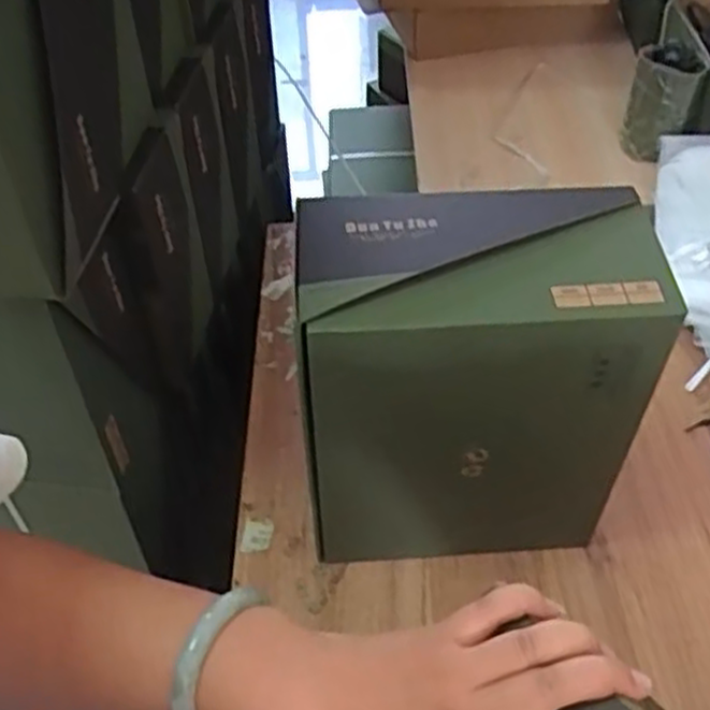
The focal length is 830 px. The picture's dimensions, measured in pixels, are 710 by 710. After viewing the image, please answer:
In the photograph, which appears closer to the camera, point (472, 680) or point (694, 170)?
point (472, 680)

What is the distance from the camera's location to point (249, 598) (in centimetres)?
38.0

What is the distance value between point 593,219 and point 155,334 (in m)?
0.50

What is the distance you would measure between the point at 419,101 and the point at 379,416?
92.1 cm

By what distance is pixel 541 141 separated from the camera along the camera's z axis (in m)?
1.27

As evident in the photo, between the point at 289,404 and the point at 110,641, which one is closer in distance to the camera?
the point at 110,641

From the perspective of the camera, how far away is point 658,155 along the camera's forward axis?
112.8cm

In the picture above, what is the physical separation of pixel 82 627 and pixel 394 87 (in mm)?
1554

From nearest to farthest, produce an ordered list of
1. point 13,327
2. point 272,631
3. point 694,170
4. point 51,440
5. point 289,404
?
1. point 272,631
2. point 13,327
3. point 51,440
4. point 289,404
5. point 694,170

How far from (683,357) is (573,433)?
0.37 m

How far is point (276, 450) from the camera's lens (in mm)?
878

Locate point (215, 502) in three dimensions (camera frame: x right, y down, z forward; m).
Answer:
(-0.207, 0.218, 1.234)

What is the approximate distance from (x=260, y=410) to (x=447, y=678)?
1.904 ft

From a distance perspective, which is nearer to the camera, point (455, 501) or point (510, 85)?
point (455, 501)

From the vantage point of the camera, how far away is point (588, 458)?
0.66 meters

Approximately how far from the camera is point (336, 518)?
0.72 metres

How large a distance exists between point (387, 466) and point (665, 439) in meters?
0.35

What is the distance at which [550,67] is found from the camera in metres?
1.35

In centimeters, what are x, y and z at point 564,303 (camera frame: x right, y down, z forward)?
(13.8, -3.4, 54.7)

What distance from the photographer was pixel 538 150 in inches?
49.88

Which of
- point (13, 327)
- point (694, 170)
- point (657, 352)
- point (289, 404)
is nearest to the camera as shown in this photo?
point (657, 352)

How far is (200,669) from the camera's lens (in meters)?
0.35

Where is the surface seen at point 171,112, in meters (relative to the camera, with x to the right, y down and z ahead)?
(-0.180, -0.238, 0.811)
